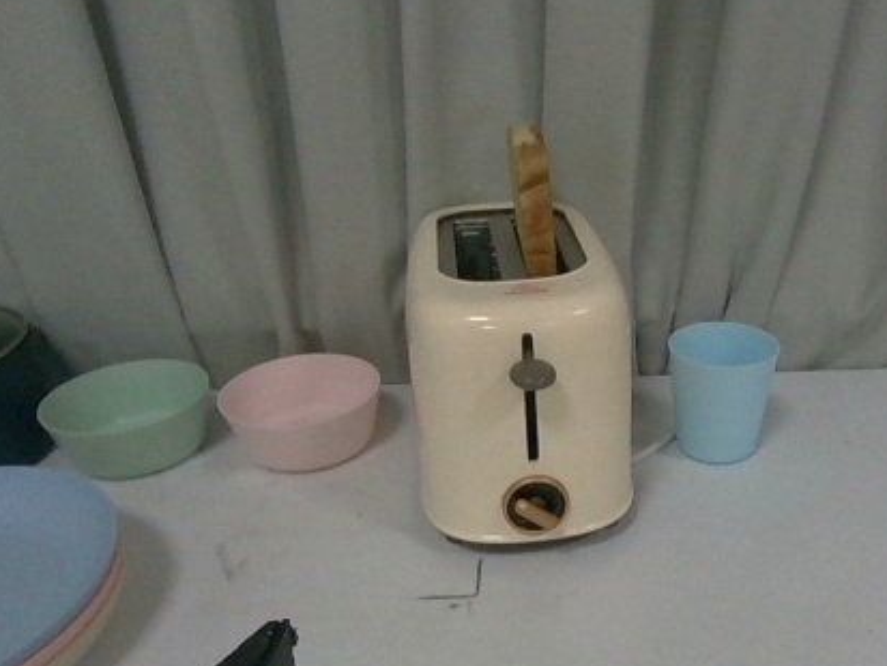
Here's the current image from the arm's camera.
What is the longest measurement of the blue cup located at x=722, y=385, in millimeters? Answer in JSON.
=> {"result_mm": 104}
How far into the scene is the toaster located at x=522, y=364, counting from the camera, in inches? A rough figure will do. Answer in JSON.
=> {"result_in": 18}
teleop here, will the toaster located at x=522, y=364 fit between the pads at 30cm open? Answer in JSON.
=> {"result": true}
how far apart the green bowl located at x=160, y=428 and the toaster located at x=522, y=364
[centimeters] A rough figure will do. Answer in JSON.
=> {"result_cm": 30}
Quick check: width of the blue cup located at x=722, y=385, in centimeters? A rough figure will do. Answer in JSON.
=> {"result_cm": 7}
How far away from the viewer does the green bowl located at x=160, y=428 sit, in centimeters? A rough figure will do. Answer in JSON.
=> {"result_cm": 60}
